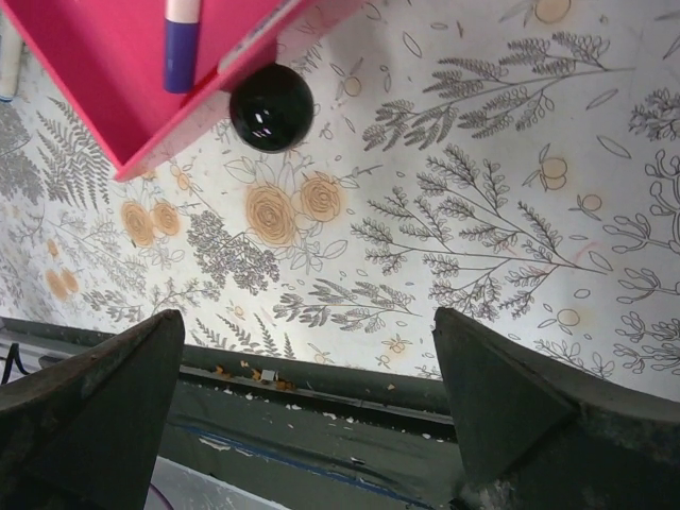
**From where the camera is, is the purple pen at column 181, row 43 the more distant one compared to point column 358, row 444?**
no

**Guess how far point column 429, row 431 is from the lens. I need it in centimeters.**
28.9 centimeters

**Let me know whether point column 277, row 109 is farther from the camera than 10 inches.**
no

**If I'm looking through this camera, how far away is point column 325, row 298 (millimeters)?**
289 millimeters

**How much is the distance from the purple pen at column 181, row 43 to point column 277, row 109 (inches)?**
2.3 inches

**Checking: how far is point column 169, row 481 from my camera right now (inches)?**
21.2 inches

